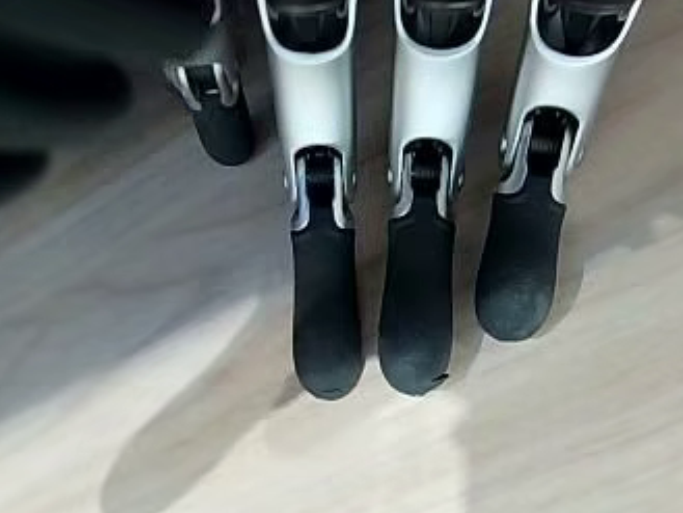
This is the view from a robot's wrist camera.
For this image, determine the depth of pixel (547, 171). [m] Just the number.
0.127
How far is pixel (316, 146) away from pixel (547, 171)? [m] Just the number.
0.044
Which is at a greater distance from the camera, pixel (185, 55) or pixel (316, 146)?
pixel (316, 146)
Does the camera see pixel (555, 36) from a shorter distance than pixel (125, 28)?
no
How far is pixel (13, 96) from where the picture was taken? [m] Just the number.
0.067
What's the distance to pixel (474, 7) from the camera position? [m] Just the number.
0.107
